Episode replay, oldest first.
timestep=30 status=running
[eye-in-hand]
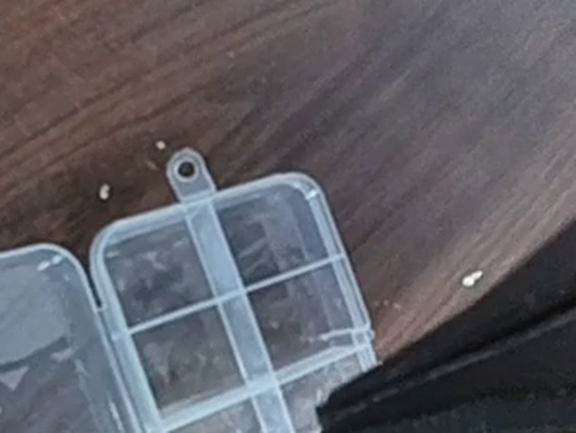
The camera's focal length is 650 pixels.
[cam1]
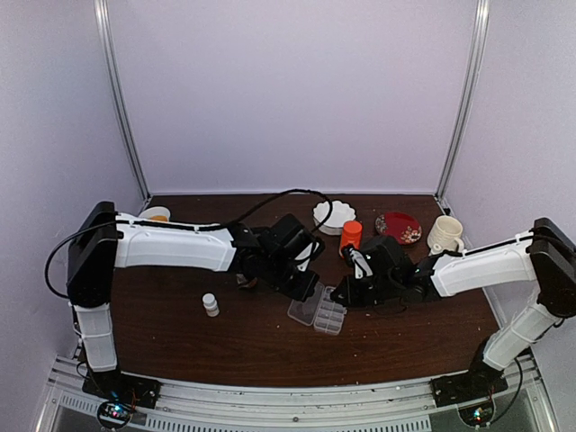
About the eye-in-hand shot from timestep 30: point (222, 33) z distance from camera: 7.9 in.
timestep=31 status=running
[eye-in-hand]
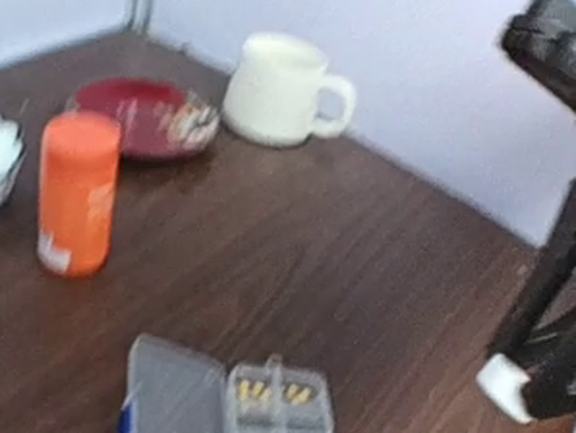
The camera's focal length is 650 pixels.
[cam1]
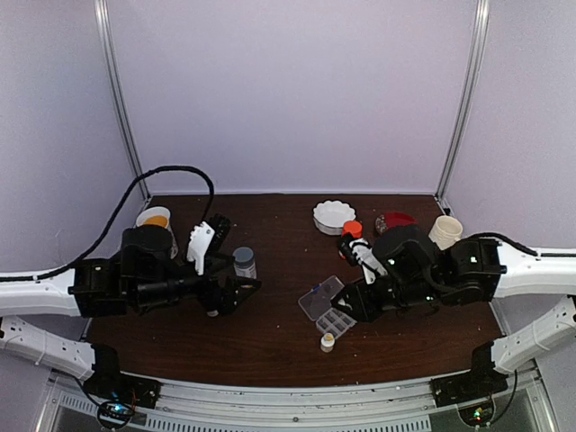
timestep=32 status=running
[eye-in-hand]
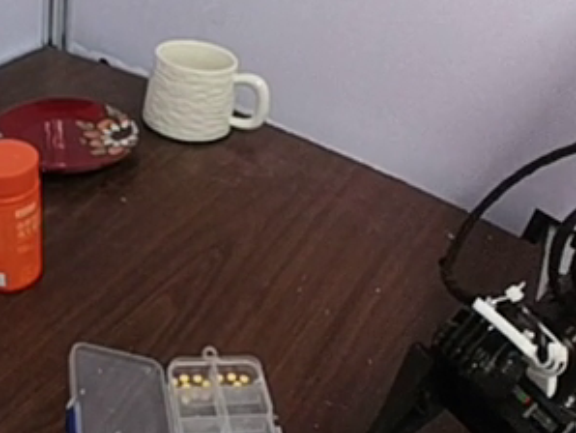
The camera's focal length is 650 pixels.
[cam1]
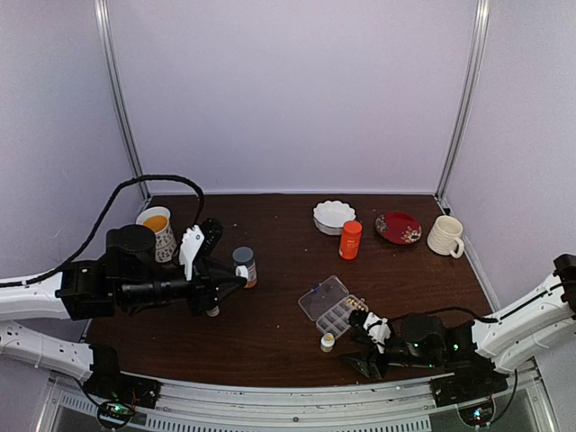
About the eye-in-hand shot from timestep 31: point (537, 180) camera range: 28.7 in.
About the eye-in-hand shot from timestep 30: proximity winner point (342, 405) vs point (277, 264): Point (342, 405).
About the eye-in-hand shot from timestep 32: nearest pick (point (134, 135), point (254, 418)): Point (254, 418).
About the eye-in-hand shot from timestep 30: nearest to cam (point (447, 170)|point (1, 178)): Point (1, 178).
